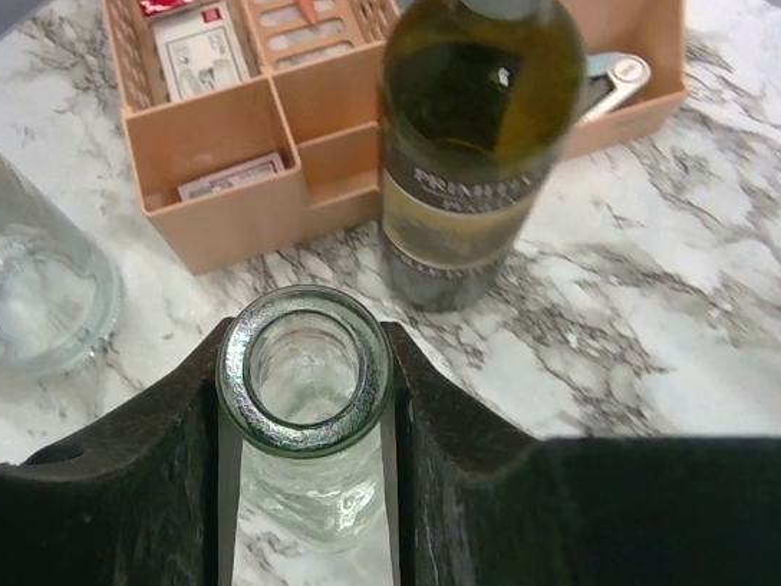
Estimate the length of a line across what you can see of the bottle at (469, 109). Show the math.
True span ≈ 6.4 cm
Edges: (382, 109), (576, 109)
Span in the image = 576 - 382 = 194 px
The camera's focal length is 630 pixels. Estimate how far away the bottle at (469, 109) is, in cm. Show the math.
Depth = focal length × true span / span in the image = 630 × 6.4 / 194 = 20.8 cm
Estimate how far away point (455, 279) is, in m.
0.308
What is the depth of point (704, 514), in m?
0.032
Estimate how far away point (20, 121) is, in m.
0.446
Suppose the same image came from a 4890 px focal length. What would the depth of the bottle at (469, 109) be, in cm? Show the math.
Depth = focal length × true span / span in the image = 4890 × 6.4 / 194 = 161.3 cm
